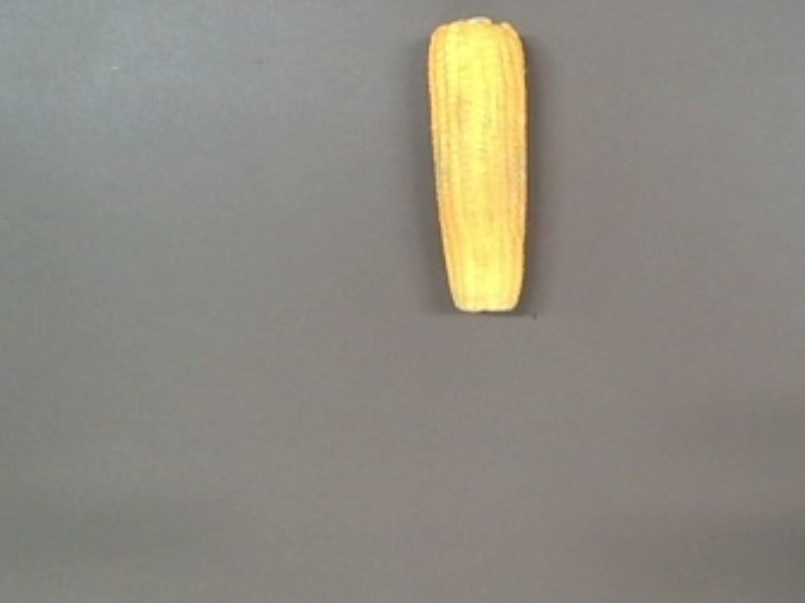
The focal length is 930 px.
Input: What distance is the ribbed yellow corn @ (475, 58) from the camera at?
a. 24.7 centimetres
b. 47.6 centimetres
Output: b.
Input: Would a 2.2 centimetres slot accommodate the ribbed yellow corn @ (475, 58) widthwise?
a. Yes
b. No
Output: b.
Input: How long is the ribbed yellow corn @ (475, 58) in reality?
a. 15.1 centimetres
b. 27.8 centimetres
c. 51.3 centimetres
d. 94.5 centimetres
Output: a.
